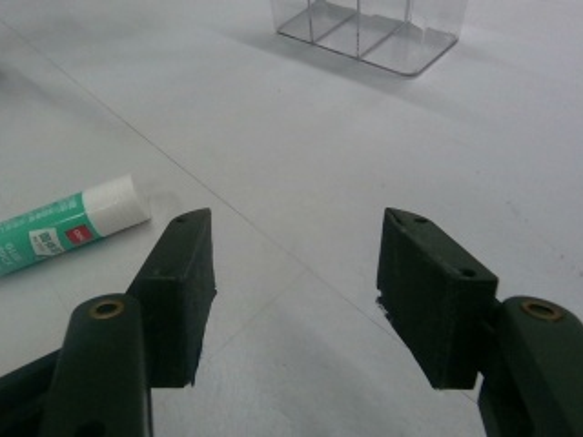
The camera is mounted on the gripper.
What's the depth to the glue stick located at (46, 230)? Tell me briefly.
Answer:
Maybe 180 mm.
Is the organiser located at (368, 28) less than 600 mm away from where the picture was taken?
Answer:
Yes.
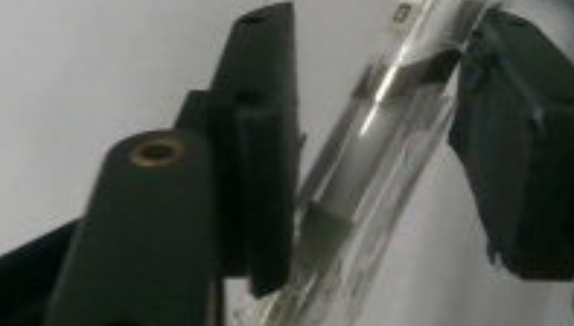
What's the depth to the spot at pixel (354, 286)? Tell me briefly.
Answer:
Maybe 91 mm.
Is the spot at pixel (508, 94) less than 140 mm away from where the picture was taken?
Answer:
Yes.
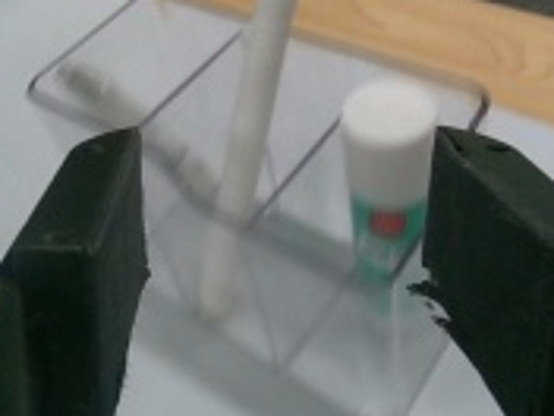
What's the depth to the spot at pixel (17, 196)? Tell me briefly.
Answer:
Maybe 323 mm.
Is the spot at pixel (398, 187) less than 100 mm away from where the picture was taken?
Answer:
No.
